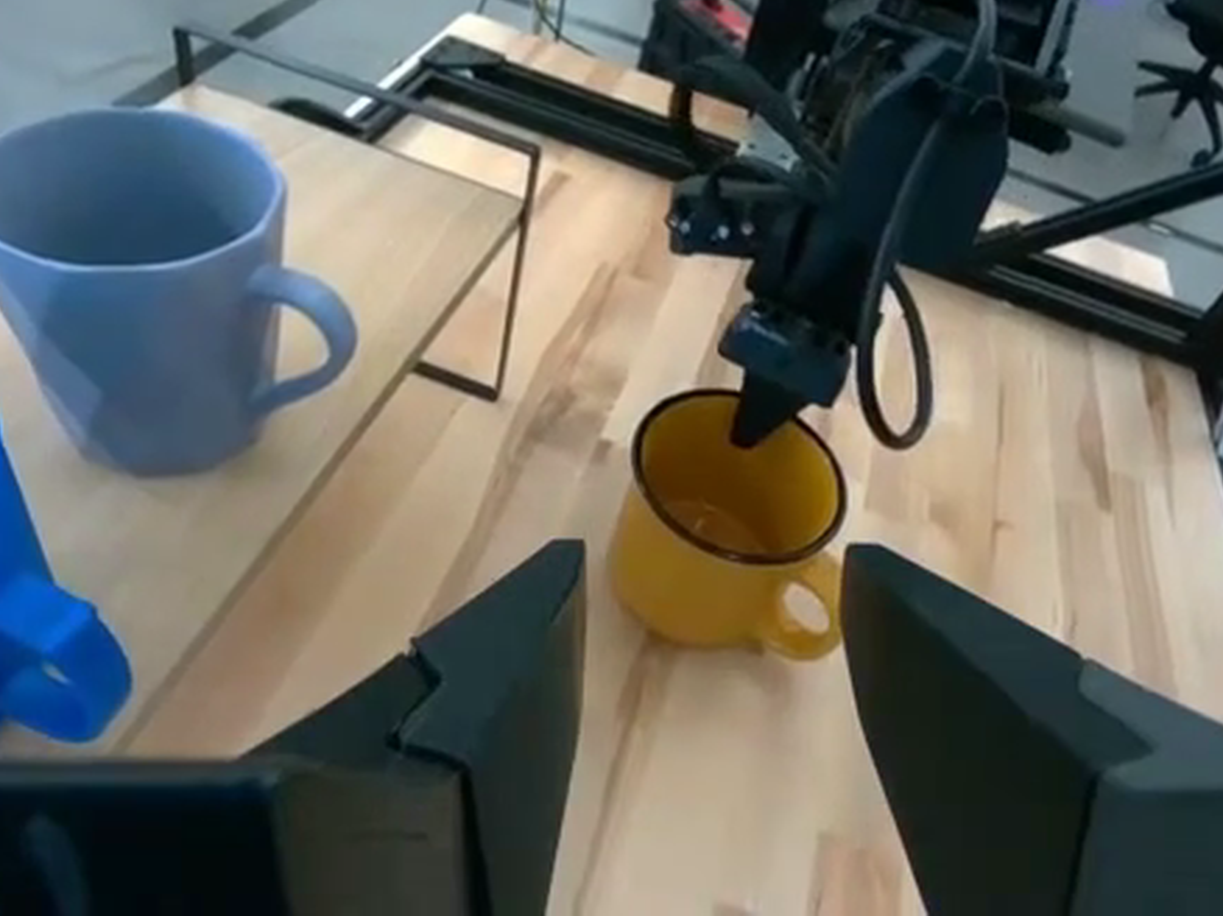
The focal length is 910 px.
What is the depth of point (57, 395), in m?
0.272
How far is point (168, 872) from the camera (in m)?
0.036
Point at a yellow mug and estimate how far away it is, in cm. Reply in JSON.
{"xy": [730, 520], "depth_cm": 54.9}
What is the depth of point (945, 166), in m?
0.337
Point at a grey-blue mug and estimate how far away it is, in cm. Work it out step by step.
Location: (121, 202)
Edges: (75, 112), (244, 449)
Span in pixels = √((244 - 75)² + (449 - 112)²) = 377 px
Physical span ≈ 12.3 cm
Distance from the camera = focal length · physical span / span in pixels = 910 · 12.3 / 377 = 29.7 cm
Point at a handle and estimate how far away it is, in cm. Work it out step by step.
Location: (65, 693)
Edges: (1, 592), (98, 732)
Span in pixels = √((98 - 1)² + (732 - 592)²) = 170 px
Physical span ≈ 3.9 cm
Distance from the camera = focal length · physical span / span in pixels = 910 · 3.9 / 170 = 20.9 cm
